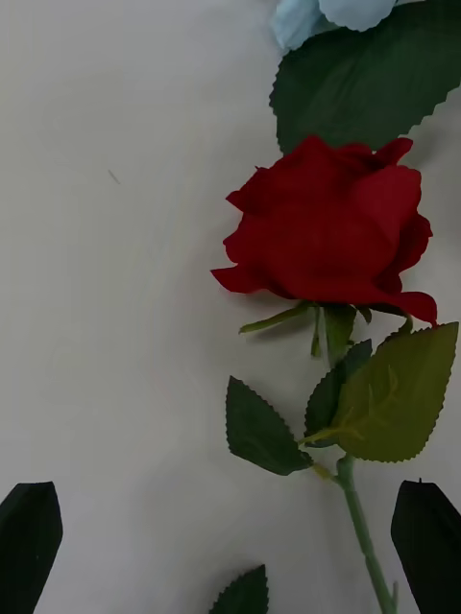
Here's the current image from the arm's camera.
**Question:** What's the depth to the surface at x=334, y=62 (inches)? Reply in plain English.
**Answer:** 7.3 inches, roughly.

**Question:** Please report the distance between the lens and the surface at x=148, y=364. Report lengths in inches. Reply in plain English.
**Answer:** I'd say 6.8 inches.

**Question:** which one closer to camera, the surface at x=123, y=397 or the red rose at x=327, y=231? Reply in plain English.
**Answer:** The red rose at x=327, y=231 sits closer.

